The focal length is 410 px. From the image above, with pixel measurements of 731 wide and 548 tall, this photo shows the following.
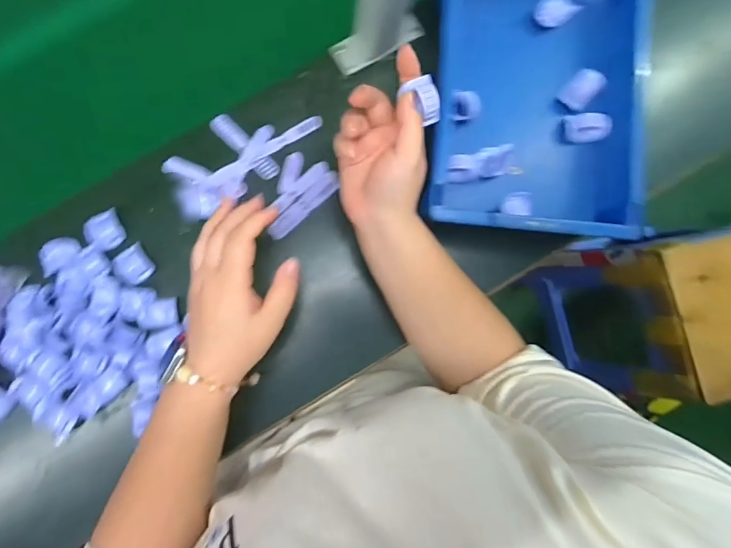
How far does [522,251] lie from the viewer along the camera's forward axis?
20.94 inches

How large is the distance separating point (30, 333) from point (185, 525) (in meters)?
0.252

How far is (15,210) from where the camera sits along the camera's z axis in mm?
539

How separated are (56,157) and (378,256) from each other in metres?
0.547

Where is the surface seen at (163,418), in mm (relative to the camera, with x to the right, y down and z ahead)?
(-168, 120, 329)

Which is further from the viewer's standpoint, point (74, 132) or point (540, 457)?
point (74, 132)

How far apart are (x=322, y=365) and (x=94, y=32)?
63.0 cm

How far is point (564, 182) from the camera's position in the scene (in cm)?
51.9

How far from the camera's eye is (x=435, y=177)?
417 millimetres

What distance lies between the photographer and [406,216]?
0.379m

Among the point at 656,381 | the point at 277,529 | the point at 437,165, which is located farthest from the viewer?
the point at 656,381

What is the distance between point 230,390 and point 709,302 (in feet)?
3.076

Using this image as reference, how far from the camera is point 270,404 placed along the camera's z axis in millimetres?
494

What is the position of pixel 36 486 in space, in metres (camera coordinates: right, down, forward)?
(-0.371, 0.241, 0.434)

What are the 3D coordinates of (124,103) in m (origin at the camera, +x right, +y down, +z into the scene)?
(-0.412, -0.292, 0.671)

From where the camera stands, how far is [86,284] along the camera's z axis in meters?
0.426

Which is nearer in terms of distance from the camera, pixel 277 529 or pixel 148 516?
pixel 277 529

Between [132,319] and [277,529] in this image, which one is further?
[132,319]

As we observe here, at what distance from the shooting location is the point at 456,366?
16.29 inches

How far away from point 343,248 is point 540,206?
0.800ft

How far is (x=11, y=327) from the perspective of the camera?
410 millimetres

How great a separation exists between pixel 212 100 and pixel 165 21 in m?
0.145

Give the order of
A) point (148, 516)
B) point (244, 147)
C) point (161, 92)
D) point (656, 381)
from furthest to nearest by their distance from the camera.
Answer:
1. point (656, 381)
2. point (161, 92)
3. point (244, 147)
4. point (148, 516)
